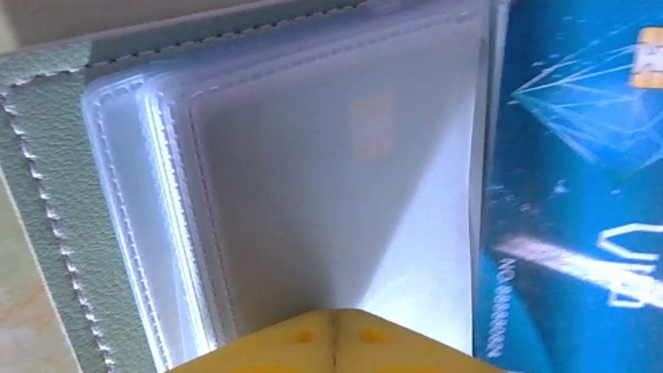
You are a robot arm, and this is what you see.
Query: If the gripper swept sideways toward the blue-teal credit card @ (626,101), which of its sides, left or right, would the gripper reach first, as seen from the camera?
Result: left
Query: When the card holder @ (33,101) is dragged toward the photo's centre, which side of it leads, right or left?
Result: right
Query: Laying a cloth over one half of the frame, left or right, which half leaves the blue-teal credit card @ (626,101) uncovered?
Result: left
